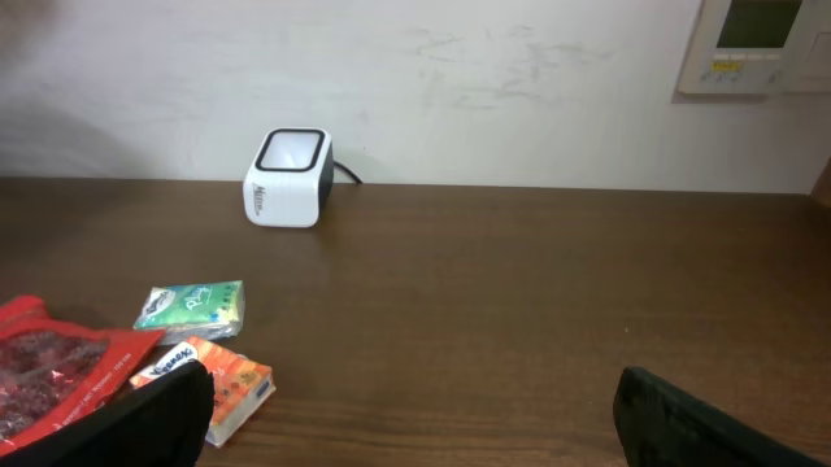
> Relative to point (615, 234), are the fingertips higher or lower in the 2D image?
Lower.
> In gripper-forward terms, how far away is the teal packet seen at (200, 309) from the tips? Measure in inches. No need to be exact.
8 inches.
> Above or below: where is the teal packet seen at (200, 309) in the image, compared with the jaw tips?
Above.
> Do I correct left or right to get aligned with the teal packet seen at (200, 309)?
Left.
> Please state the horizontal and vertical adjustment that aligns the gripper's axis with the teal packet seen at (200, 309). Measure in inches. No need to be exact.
7 inches left, 5 inches down.
